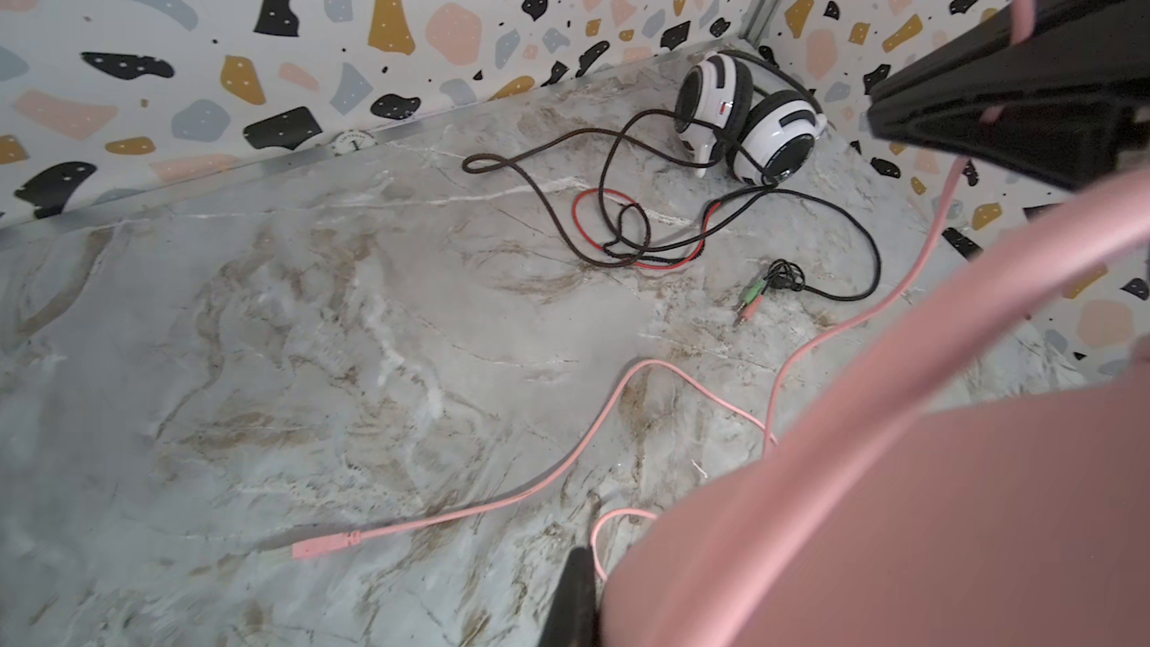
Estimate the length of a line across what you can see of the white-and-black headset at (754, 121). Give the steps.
Physical size: about 15.5 cm
Edge pixels: (681, 85), (811, 150)
Size in pixels = sqrt((811 - 681)^2 + (150 - 85)^2) = 145 px
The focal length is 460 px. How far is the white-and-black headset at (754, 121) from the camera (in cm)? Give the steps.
Distance = focal length * physical size / size in pixels = 460 * 15.5 / 145 = 49.2 cm
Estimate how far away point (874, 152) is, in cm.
69.5
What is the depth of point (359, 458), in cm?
31.1
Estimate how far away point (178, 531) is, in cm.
26.9
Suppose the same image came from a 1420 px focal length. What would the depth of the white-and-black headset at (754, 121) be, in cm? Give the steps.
Distance = focal length * physical size / size in pixels = 1420 * 15.5 / 145 = 151.8 cm
